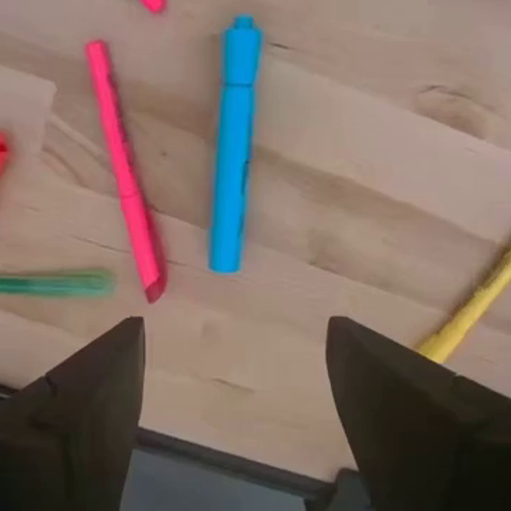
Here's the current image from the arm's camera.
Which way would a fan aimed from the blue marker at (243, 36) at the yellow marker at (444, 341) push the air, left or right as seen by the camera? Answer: right
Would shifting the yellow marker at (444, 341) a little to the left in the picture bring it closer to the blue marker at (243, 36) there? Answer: yes
